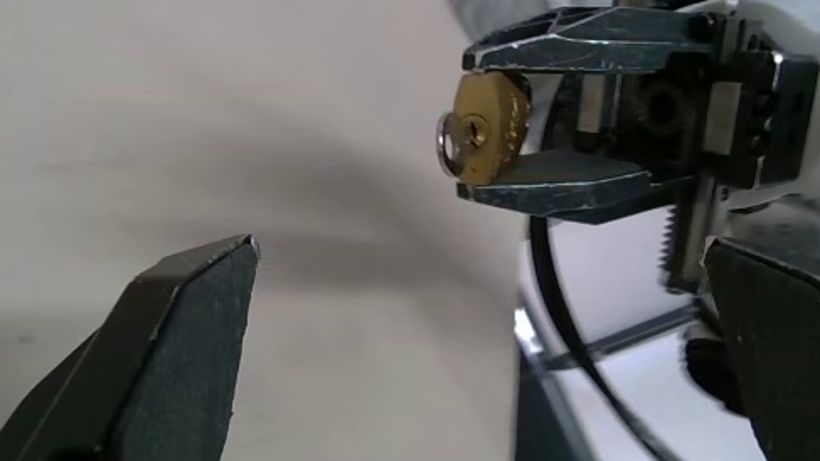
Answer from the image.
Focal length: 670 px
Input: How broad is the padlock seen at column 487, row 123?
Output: 17 mm.
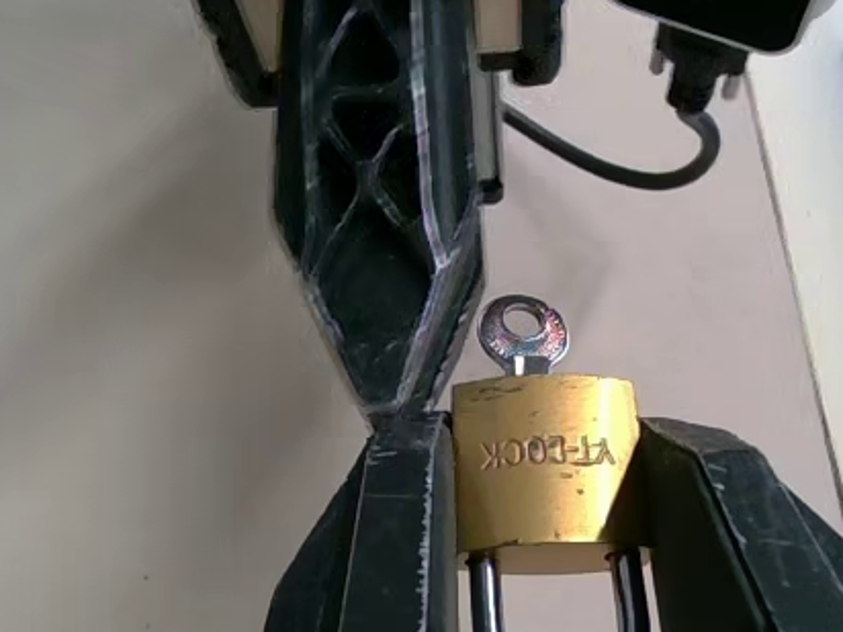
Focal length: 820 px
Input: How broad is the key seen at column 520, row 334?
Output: 13 mm.
